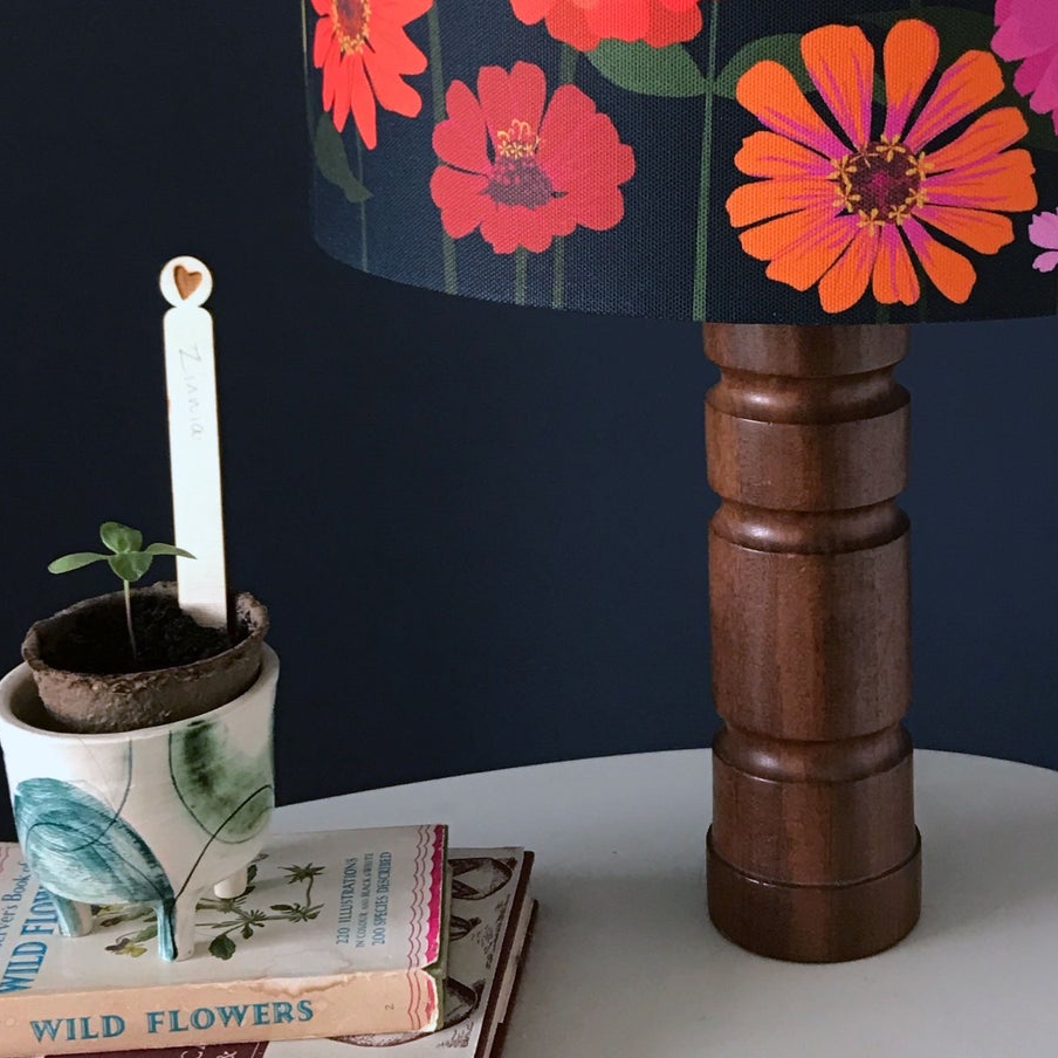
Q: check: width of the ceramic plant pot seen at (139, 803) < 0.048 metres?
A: no
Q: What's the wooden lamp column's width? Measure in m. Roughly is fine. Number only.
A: 0.06
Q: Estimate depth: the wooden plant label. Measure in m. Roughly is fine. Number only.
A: 0.86
